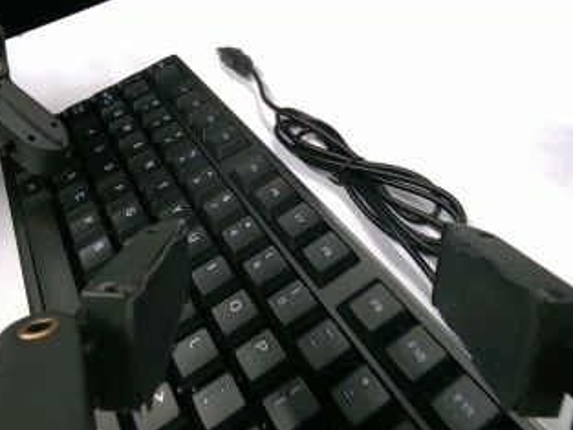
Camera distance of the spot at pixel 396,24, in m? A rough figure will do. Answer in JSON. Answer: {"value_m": 0.29}
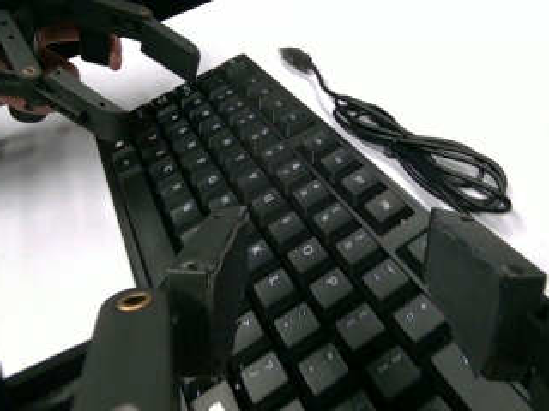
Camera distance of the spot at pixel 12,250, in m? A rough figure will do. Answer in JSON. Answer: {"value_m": 0.24}
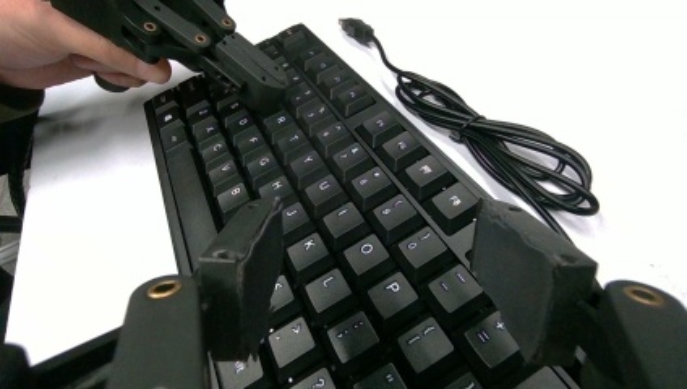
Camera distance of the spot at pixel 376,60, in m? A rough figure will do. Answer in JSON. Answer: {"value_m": 0.25}
